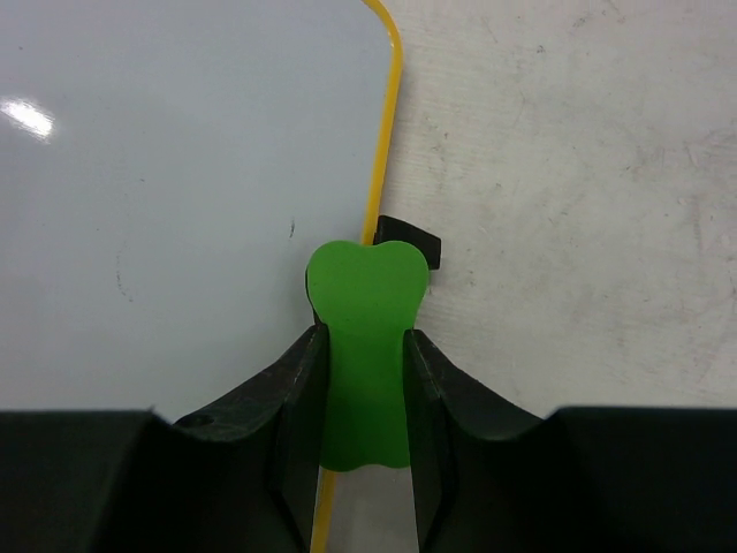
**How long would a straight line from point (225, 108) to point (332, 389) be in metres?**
0.148

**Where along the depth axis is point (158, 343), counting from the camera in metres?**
0.190

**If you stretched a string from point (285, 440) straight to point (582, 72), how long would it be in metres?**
0.224

